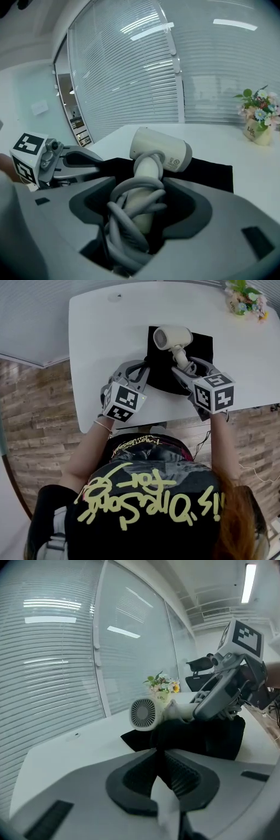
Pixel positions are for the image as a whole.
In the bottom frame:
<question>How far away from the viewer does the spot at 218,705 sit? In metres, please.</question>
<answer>0.097 m, roughly.</answer>
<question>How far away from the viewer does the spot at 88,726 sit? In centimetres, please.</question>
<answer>Somewhere near 38.8 cm.</answer>
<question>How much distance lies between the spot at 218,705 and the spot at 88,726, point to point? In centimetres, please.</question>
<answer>They're about 46.5 cm apart.</answer>
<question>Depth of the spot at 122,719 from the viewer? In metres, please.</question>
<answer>The depth is 0.403 m.</answer>
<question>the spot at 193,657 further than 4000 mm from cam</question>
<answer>nope</answer>
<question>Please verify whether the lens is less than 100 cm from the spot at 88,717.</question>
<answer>yep</answer>
